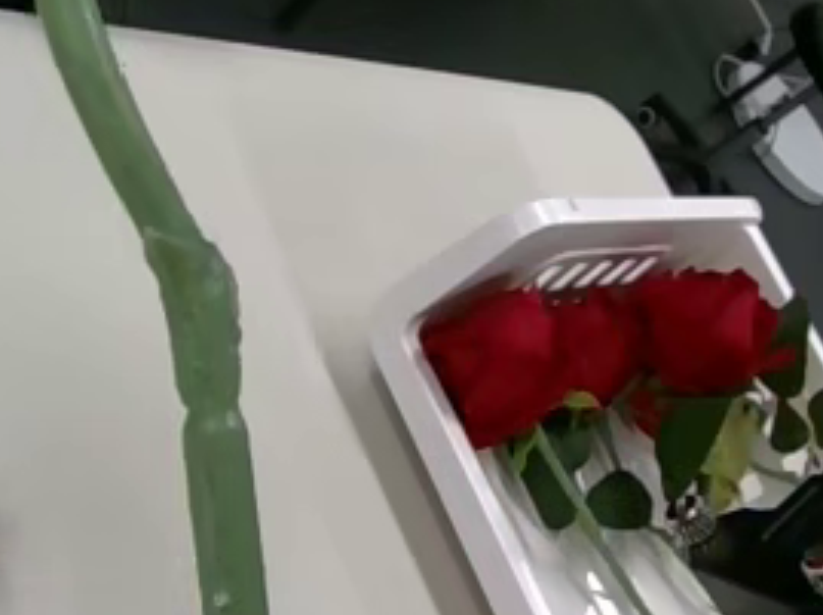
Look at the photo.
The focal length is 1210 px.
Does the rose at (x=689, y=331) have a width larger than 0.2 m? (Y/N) N
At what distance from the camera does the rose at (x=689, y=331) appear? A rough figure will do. 63 cm
